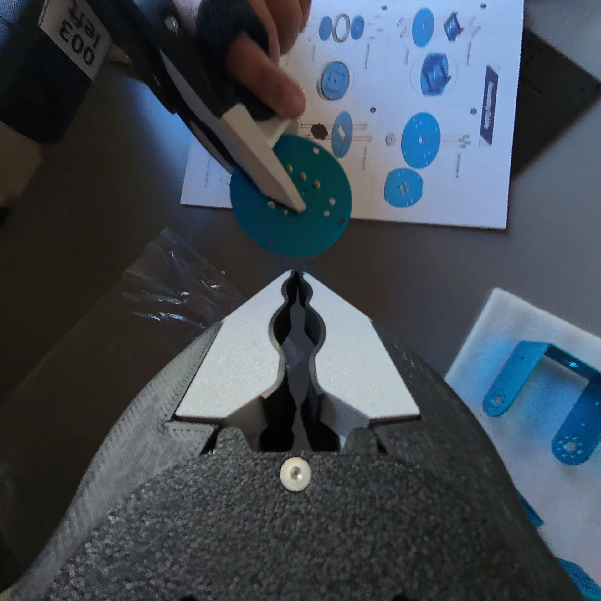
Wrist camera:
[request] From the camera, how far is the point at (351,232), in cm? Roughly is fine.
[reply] Approximately 22 cm.
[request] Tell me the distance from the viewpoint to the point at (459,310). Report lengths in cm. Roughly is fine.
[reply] 21 cm from the camera.
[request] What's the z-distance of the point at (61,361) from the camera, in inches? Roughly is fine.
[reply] It's 9 in away.
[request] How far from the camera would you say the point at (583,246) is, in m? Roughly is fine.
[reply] Around 0.20 m.
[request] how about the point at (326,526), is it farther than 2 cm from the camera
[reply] yes
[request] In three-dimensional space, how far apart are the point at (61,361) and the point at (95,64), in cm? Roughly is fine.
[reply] Best guess: 24 cm.
